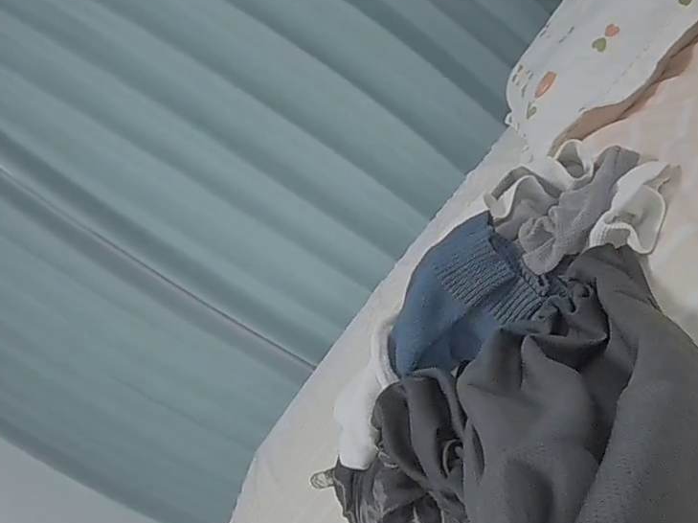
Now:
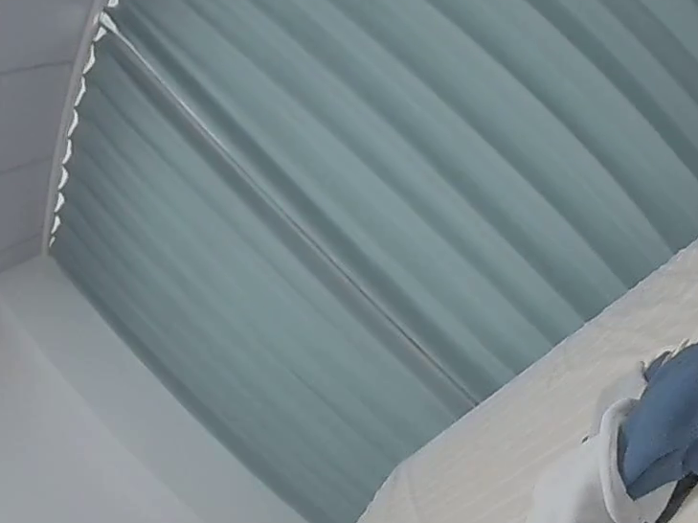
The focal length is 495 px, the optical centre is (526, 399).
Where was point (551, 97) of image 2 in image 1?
[323, 51]
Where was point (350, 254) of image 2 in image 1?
[158, 251]
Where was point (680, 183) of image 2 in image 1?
[464, 111]
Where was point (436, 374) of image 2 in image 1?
[268, 349]
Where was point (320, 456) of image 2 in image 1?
[183, 465]
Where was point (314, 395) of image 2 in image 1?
[159, 404]
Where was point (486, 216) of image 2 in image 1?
[283, 181]
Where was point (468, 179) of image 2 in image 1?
[257, 149]
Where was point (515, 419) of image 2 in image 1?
[344, 369]
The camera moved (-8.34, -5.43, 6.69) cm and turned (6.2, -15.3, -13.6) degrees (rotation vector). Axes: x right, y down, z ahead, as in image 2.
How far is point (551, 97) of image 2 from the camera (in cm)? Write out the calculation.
In image 1: (323, 51)
Lens distortion: too large to triangulate
Estimated depth ≈ 137.8 cm
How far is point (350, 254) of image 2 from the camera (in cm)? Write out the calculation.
In image 1: (158, 251)
Lens distortion: too large to triangulate
Estimated depth ≈ 183.9 cm
